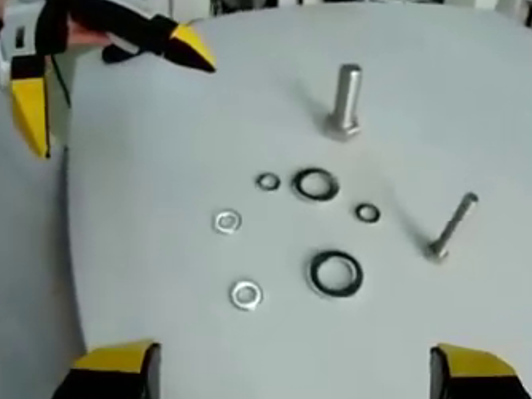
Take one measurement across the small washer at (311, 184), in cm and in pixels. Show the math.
Physical span: about 3.6 cm
Edges: (292, 184), (338, 184)
Span in the image = 338 - 292 = 46 px
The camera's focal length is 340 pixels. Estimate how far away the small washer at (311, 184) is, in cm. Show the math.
Depth = focal length * physical span / span in the image = 340 * 3.6 / 46 = 26.6 cm
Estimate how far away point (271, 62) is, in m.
0.399
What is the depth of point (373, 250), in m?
0.220
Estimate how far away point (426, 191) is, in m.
0.258
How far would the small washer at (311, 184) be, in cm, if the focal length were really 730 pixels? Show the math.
Depth = focal length * physical span / span in the image = 730 * 3.6 / 46 = 57.1 cm
